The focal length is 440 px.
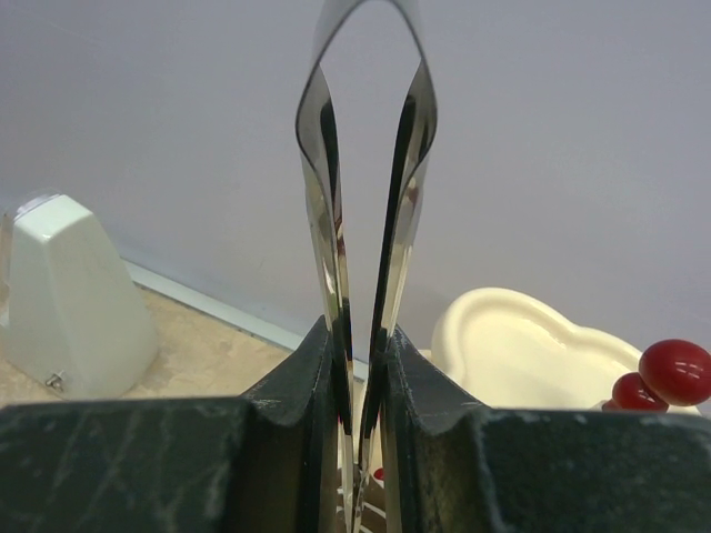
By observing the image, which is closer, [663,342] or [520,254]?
[663,342]

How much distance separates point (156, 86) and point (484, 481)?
1.347 feet

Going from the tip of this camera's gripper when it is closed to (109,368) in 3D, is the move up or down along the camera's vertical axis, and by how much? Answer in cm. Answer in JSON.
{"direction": "down", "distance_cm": 6.4}

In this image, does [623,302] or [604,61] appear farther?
[623,302]

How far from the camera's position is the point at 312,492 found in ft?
0.199

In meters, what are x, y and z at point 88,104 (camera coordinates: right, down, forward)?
(-0.249, -0.152, 0.390)

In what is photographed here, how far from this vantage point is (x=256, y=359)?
0.477m

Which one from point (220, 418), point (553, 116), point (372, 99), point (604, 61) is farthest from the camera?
point (372, 99)

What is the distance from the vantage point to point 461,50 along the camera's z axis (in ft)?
0.912

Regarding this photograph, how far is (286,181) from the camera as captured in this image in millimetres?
390

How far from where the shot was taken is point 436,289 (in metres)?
0.428

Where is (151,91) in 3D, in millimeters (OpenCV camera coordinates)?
(-178, -152, 363)

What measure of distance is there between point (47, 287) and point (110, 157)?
0.614 feet

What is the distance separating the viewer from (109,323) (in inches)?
13.82

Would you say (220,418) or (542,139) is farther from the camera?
(542,139)

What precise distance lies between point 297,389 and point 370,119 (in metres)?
0.280

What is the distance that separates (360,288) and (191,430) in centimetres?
42.1

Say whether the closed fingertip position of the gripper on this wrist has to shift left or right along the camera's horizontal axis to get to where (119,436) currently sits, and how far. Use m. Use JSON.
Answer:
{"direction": "left", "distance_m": 0.017}

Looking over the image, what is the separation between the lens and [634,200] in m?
0.312

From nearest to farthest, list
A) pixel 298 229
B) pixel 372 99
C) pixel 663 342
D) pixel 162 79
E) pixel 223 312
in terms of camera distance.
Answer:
pixel 663 342, pixel 372 99, pixel 162 79, pixel 298 229, pixel 223 312

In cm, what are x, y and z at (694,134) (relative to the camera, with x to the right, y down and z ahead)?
(20.9, -8.7, 27.3)

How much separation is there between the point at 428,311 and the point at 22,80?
0.436 metres

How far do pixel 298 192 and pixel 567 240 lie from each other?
0.231 meters

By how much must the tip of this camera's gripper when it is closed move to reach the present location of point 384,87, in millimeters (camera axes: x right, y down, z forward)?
(16, -149, 158)

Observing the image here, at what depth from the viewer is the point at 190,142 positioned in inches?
15.31

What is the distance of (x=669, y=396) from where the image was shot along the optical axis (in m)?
0.192

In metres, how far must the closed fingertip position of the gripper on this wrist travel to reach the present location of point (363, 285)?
0.301
